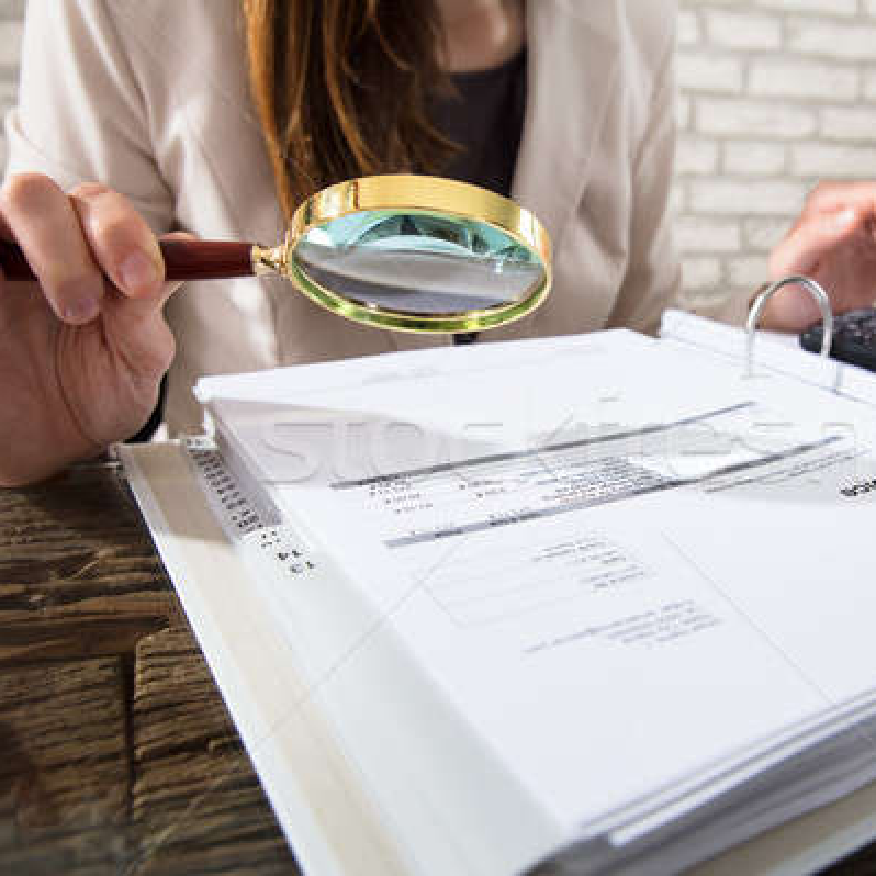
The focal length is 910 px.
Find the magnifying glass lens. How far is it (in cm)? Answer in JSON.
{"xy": [416, 262], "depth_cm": 32.4}
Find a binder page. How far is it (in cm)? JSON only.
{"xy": [657, 552], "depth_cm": 23.6}
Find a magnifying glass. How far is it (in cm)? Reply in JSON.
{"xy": [385, 255], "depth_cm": 32.1}
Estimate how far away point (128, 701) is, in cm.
22.4
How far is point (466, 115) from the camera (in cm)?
57.7
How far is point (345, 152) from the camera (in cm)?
46.3
